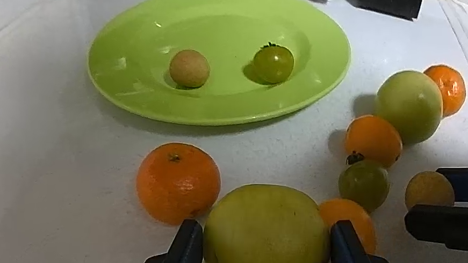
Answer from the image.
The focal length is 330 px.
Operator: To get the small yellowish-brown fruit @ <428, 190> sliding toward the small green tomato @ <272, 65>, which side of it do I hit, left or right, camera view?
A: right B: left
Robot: A
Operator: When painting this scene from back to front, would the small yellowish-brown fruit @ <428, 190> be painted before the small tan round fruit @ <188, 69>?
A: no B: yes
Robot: A
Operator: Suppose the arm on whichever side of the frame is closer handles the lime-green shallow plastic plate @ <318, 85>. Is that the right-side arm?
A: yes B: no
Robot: A
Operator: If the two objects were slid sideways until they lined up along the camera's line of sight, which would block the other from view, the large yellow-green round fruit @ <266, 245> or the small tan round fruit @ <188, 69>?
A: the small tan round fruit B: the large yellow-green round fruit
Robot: B
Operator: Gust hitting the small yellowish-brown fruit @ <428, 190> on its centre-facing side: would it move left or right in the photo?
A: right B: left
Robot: A
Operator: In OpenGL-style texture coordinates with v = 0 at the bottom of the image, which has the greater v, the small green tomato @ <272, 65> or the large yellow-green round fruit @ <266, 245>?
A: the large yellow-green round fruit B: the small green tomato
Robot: B
